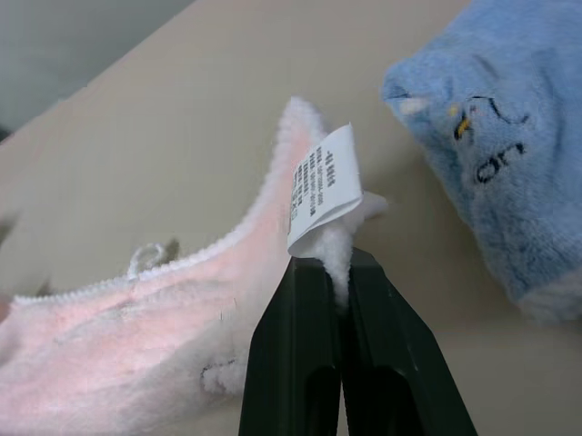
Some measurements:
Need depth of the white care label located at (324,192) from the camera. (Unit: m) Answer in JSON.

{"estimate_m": 0.09}

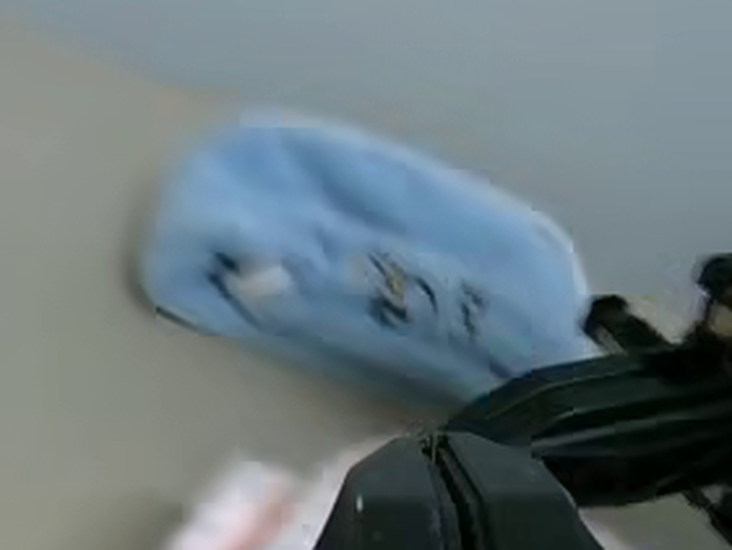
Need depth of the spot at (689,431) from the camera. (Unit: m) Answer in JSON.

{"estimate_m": 0.21}

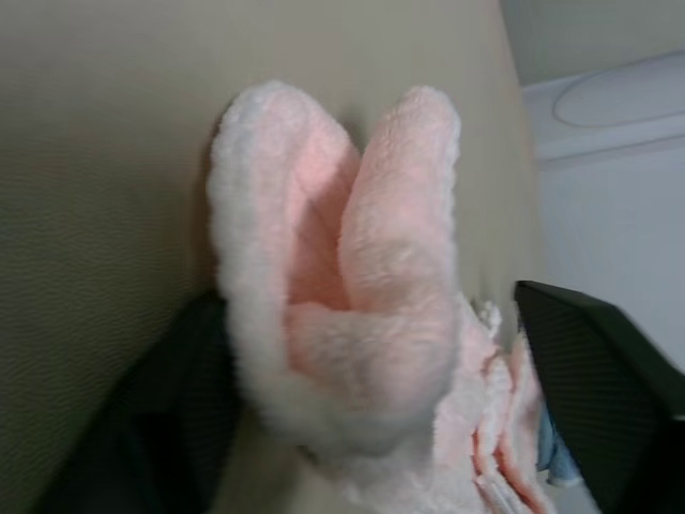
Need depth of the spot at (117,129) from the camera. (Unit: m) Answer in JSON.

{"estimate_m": 0.07}

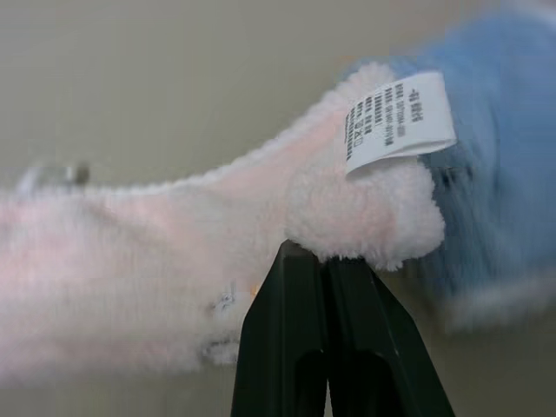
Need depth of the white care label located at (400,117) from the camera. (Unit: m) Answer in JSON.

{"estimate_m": 0.08}

